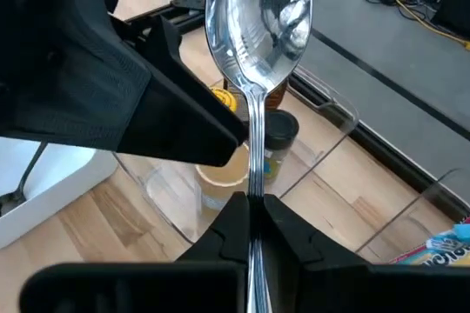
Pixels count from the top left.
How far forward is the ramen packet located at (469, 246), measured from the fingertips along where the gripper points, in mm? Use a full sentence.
Looking down the gripper's axis, the fingertips are behind the ramen packet located at (469, 246) by 121 mm.
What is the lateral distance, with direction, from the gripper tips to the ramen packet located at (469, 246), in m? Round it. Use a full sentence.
The lateral move that lines the hand up with the ramen packet located at (469, 246) is 0.22 m to the right.
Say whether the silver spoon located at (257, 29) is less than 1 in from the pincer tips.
nope
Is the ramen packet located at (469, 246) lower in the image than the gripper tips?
Yep.
